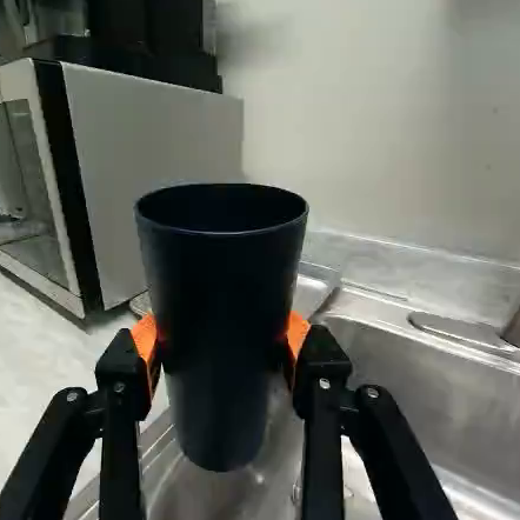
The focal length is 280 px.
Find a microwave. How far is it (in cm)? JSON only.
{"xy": [50, 147], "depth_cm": 28.7}
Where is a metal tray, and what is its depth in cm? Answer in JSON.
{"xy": [319, 280], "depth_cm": 54.5}
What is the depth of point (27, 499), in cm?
8.3
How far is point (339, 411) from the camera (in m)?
0.113
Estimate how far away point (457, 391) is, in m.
0.380
